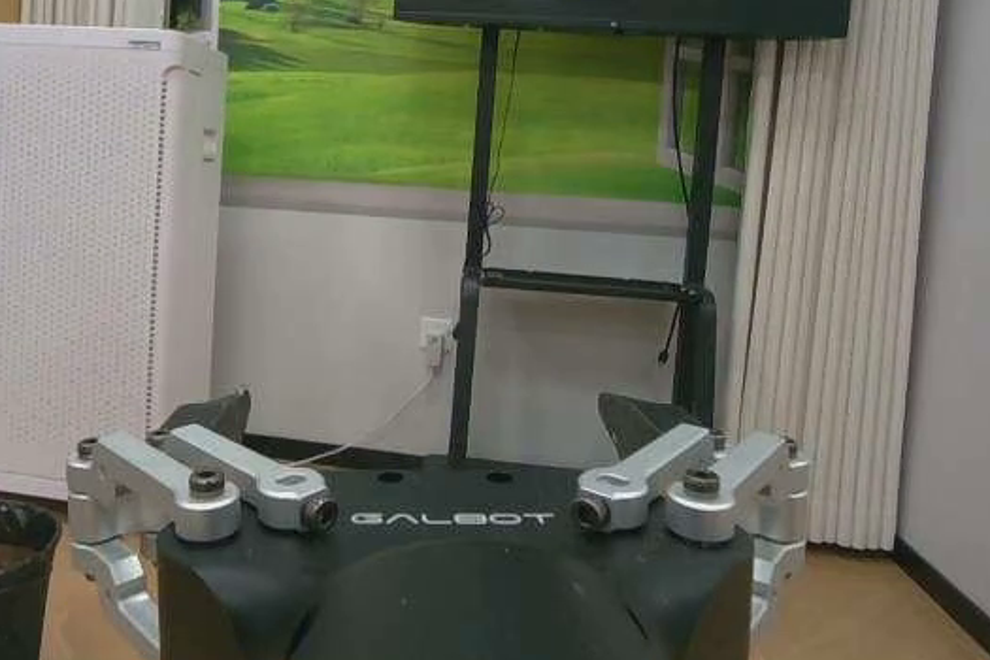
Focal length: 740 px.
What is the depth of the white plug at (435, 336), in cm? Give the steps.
Physical span ≈ 13.3 cm
Edges: (433, 368), (437, 317)
Span in pixels = √((437 − 433)² + (368 − 317)²) = 51 px
Distance from the camera = focal length × physical span / span in pixels = 740 × 13.3 / 51 = 193.0 cm
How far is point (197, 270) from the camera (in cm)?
167.1
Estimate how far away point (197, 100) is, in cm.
159.0
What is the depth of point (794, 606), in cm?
138.0
